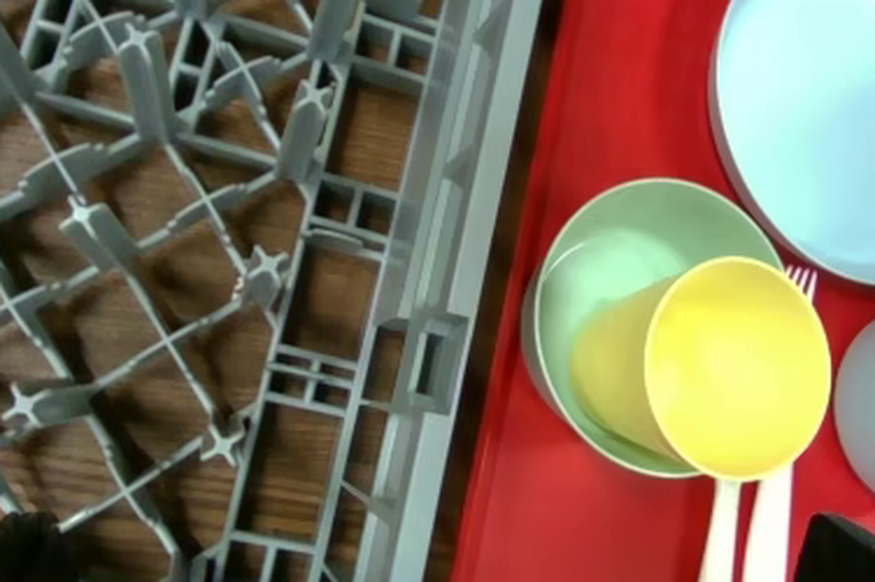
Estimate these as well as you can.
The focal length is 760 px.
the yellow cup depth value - 32.0 centimeters
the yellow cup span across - 8.5 centimeters
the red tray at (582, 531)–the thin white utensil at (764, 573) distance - 9.0 centimeters
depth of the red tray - 33.2 centimeters
